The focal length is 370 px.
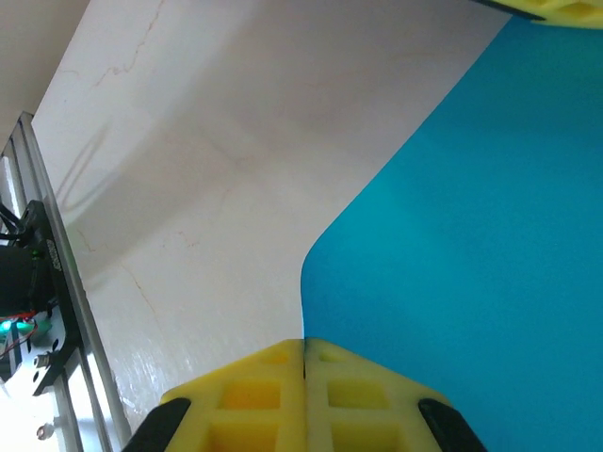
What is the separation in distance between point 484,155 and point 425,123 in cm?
3.0

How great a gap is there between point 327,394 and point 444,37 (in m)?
0.148

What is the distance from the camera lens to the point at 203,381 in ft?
0.228

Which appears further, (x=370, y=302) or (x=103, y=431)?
(x=103, y=431)

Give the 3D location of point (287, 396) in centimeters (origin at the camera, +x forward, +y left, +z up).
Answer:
(6.5, 0.2, -3.0)

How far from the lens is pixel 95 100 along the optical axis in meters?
0.375

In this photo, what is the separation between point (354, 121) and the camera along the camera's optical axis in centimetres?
17.0

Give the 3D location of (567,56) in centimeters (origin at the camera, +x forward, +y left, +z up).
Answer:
(11.7, -8.5, 5.4)

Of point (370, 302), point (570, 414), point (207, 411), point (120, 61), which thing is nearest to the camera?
point (207, 411)

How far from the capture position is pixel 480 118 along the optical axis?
0.429 ft

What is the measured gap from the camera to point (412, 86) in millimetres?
156

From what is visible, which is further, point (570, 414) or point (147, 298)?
point (147, 298)

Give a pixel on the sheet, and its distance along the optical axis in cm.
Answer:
(471, 235), 12.3 cm

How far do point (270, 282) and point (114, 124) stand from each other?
0.247m

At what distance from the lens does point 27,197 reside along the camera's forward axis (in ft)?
1.429

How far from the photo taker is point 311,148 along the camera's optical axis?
0.182 metres

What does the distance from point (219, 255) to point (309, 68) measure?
0.368 feet

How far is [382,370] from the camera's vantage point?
0.243ft
